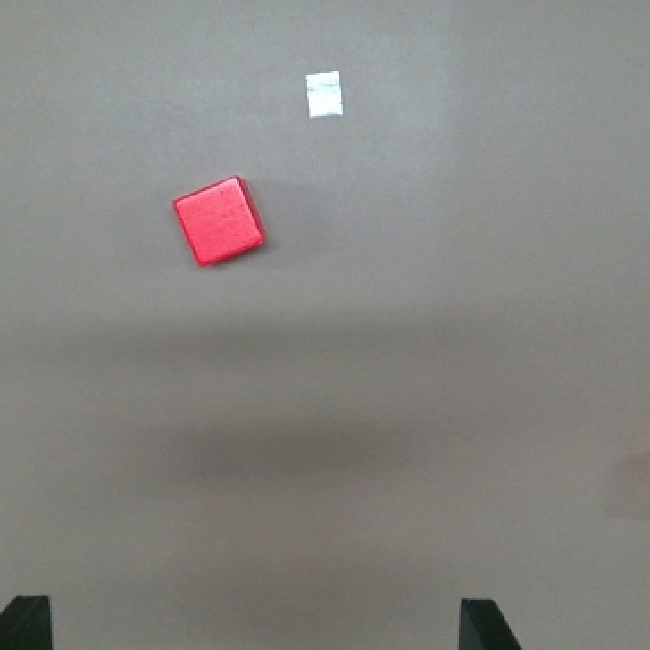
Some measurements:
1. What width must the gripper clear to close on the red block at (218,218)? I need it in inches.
2.0
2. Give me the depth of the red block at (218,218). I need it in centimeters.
47.5
